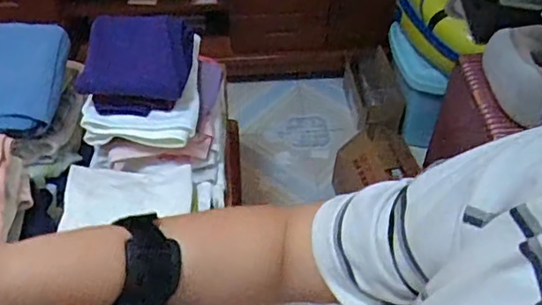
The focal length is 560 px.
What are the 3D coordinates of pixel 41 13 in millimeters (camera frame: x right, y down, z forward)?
(-763, -461, 1850)

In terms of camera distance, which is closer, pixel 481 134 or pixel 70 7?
pixel 481 134

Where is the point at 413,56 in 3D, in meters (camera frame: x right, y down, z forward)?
(0.423, -0.286, 1.669)

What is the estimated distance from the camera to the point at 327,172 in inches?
75.19

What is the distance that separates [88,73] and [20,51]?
187mm

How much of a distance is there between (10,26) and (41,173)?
1.007ft

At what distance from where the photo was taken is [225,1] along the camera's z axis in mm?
1889

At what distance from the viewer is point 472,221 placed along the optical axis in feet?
0.889

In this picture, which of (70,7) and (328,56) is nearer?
(70,7)

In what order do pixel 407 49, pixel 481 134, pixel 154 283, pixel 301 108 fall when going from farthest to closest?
pixel 301 108 > pixel 407 49 > pixel 481 134 > pixel 154 283

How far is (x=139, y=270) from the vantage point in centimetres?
35.3

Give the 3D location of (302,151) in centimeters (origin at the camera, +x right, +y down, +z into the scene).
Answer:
(10.6, -0.4, 192.1)

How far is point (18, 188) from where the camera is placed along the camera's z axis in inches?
34.47

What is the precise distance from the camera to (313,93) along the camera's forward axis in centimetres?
206.1

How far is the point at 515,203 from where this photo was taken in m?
0.251

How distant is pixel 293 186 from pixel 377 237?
1531mm

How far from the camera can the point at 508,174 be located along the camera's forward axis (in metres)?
0.264

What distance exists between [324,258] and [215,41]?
1706 mm

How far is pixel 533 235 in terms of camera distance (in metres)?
0.235

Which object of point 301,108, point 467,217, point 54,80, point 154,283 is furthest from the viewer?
point 301,108

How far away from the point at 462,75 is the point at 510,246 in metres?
1.177

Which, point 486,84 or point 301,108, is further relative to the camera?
point 301,108

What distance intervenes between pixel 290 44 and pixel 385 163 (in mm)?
602
